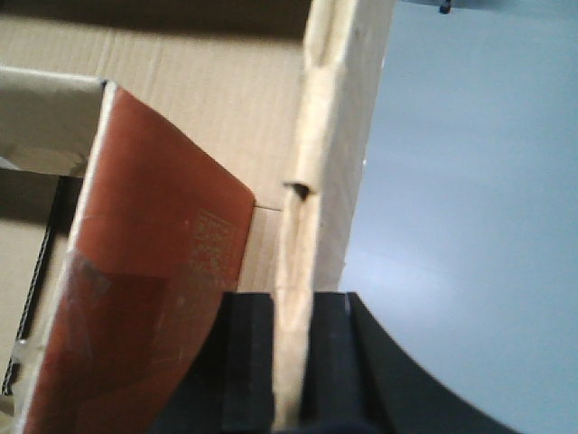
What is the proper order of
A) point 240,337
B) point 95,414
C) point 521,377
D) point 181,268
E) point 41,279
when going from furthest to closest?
point 521,377 > point 41,279 > point 181,268 > point 95,414 > point 240,337

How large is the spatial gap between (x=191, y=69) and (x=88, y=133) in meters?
0.122

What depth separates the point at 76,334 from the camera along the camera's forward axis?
14.8cm

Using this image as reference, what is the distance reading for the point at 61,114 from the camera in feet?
0.618

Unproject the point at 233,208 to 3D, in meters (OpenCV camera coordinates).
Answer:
(-0.031, 0.003, 0.251)

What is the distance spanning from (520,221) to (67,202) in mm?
1017

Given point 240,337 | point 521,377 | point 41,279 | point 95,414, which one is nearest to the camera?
point 240,337

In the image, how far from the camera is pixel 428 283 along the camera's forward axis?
3.407 feet

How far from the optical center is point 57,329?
14.2 cm

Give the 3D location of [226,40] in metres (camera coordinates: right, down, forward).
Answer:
(-0.042, -0.109, 0.300)

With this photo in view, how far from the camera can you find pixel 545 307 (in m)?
1.019

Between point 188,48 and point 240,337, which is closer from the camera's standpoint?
point 240,337

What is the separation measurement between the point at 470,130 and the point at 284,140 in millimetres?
911

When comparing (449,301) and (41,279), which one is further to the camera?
(449,301)

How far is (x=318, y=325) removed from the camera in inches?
3.79

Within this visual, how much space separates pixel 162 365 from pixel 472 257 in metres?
0.957

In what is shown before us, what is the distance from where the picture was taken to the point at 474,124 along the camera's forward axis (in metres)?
1.072

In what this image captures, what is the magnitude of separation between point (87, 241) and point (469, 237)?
1023 mm

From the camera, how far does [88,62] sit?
31.2 centimetres

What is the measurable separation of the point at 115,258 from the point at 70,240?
0.017m

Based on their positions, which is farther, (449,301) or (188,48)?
(449,301)

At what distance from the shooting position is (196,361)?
8.9cm

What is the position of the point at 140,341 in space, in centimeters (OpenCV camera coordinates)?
(-6.2, 5.8, 18.7)
